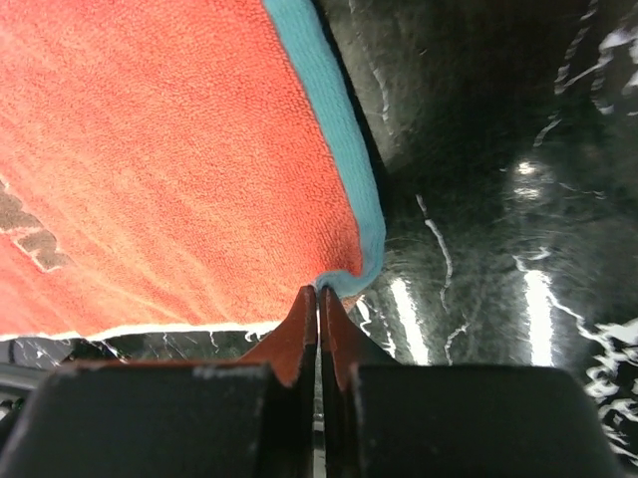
Depth reading at the towel at <170, 149>? [centimeters]
15.0
Which is farther out, the surface at <227, 384> or the surface at <347, 232>?
surface at <347, 232>
Given the surface at <174, 269> and the surface at <271, 358>, return the one closer to the camera.
surface at <271, 358>
Is the separation between the surface at <118, 124> and the camera under 6 cm? Reply YES or NO.
NO.
Which has the larger distance to the camera, the surface at <466, 187> or the surface at <40, 271>?
surface at <40, 271>
